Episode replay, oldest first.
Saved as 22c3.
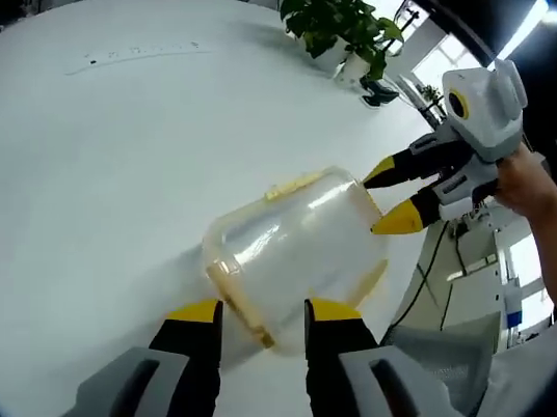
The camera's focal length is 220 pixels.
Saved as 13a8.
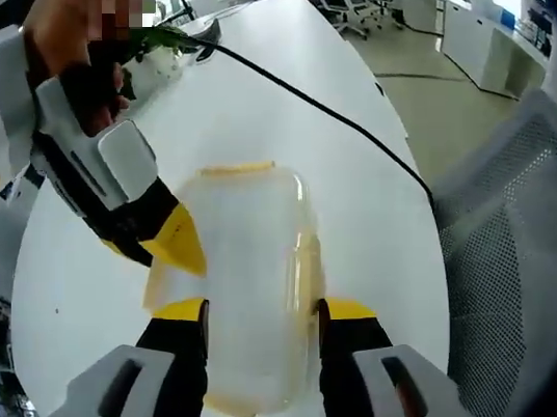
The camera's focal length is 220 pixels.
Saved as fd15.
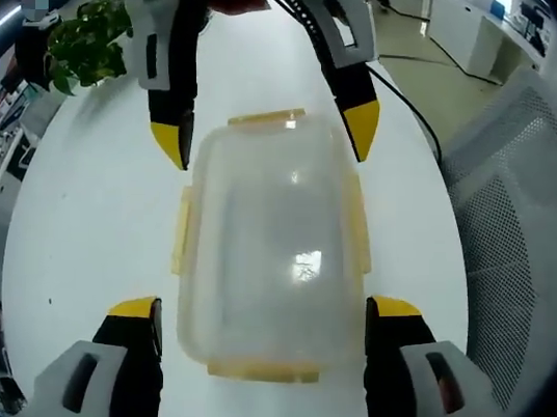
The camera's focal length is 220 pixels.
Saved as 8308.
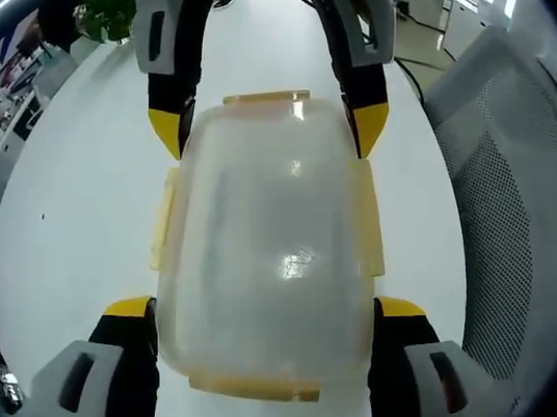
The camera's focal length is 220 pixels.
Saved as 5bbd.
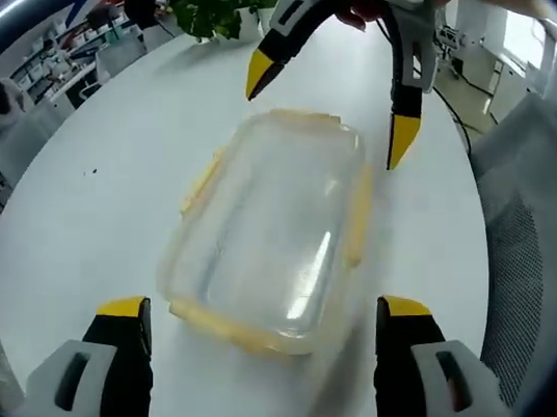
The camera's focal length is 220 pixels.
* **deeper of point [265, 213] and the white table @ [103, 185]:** white table @ [103, 185]
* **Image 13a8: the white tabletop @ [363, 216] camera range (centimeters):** 20.5
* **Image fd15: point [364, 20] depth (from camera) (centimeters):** 6.5
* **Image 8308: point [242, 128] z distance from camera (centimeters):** 18.0
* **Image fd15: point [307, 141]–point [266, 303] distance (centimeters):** 17.0
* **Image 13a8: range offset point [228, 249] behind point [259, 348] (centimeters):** 5.3
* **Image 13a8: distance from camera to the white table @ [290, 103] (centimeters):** 30.9
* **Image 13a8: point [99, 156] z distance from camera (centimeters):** 6.0
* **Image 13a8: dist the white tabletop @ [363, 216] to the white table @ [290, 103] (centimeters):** 20.8
